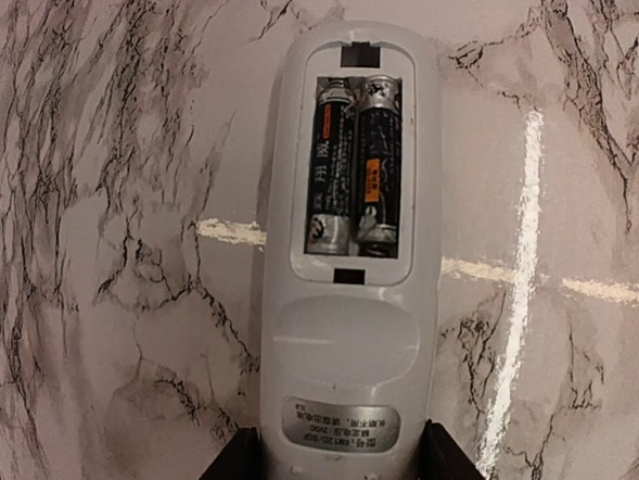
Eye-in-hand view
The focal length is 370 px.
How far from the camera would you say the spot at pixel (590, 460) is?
Roughly 8.7 centimeters
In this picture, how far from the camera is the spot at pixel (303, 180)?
Roughly 8.7 centimeters
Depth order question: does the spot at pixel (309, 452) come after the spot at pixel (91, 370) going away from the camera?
No
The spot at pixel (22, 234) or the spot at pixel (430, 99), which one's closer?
The spot at pixel (430, 99)
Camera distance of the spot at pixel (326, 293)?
Roughly 8.2 centimeters
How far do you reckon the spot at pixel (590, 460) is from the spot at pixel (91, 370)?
Roughly 19.2 centimeters
